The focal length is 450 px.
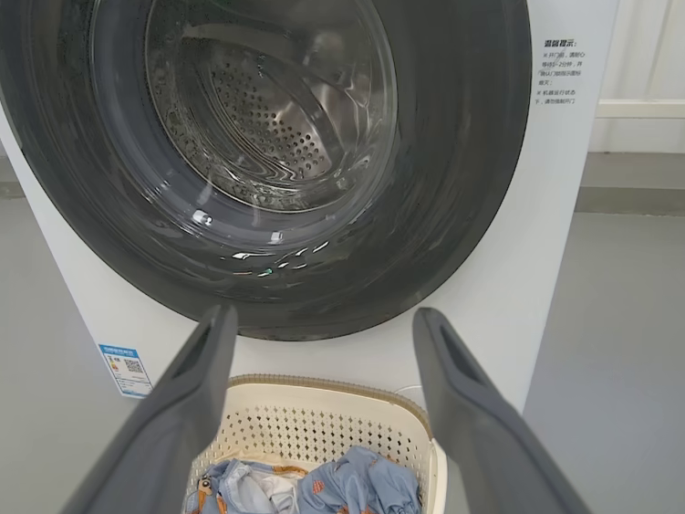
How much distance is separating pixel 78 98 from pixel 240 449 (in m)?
0.436

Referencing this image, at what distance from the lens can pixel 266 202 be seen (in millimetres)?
472

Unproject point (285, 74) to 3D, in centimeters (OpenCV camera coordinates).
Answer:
(-5.3, -16.6, 40.3)

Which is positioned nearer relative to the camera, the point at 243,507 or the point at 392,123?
the point at 392,123

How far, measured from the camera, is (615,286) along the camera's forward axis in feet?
2.868

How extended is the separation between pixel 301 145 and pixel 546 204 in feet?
0.743

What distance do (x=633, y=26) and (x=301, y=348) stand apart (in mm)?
1036

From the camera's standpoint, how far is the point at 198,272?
460mm

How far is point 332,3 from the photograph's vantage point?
0.344 metres

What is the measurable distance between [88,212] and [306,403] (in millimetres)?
327

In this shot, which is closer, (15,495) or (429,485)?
(429,485)

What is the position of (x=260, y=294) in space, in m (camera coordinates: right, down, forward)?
(-0.084, 0.039, 0.452)

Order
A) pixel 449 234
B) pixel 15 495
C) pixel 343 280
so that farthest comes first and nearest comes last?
pixel 15 495 → pixel 343 280 → pixel 449 234

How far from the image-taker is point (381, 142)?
39.3 centimetres

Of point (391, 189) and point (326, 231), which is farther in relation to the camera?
point (326, 231)

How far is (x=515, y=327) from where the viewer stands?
17.81 inches

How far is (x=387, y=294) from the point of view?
408 mm

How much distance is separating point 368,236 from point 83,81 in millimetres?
304

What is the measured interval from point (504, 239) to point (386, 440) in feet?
0.890

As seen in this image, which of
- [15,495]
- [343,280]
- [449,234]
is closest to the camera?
[449,234]

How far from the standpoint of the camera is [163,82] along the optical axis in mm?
424

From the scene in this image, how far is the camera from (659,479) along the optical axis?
54.9 cm

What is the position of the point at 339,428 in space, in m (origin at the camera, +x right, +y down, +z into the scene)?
(-0.004, 0.205, 0.539)
